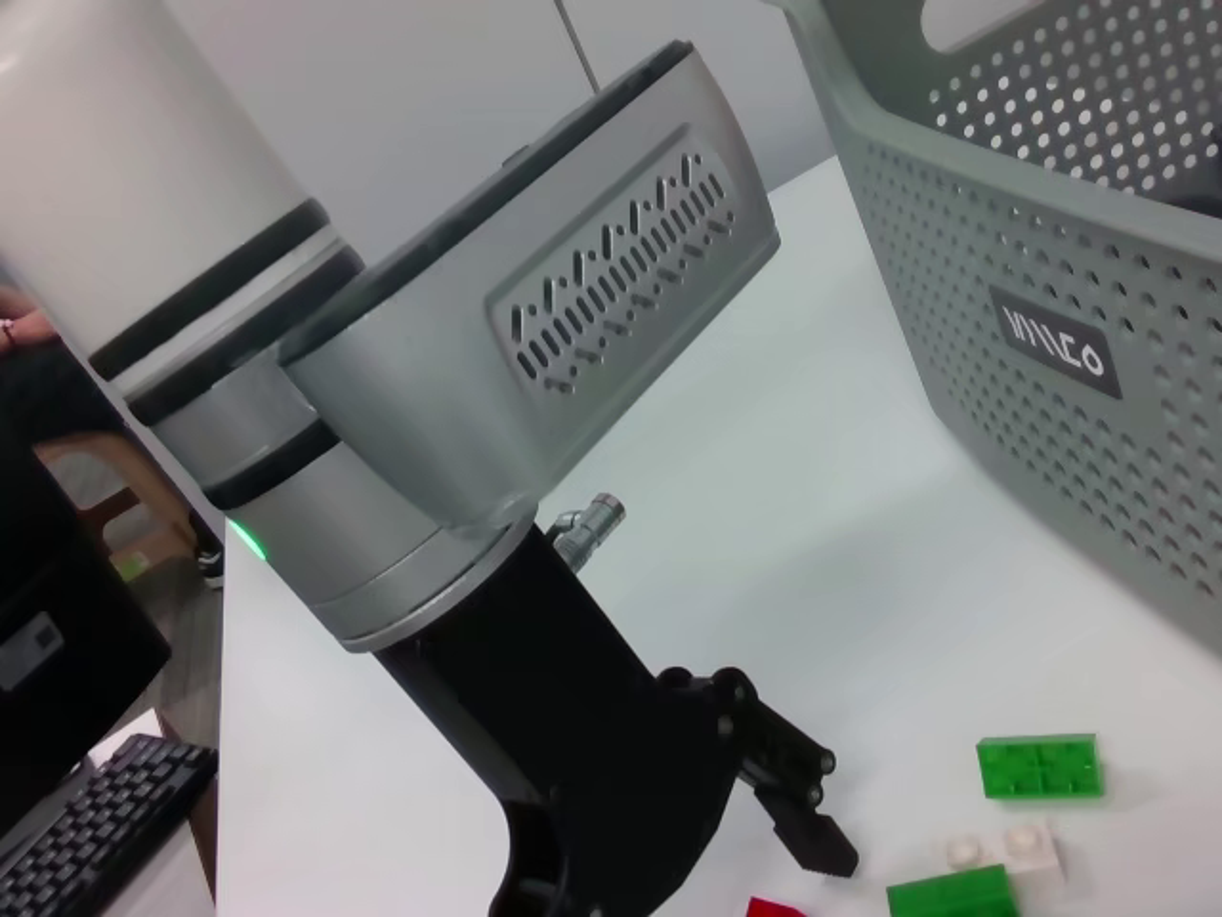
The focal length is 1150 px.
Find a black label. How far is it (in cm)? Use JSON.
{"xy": [1066, 344], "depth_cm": 32.0}
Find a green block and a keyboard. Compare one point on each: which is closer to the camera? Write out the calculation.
Green block: at (1024, 765), depth ≈ 33.4 cm
Keyboard: at (138, 797), depth ≈ 85.9 cm
Comparison: 33.4 < 85.9
Closer to the camera: green block
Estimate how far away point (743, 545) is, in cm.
48.4
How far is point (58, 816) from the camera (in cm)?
88.9
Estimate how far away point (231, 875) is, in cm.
45.7
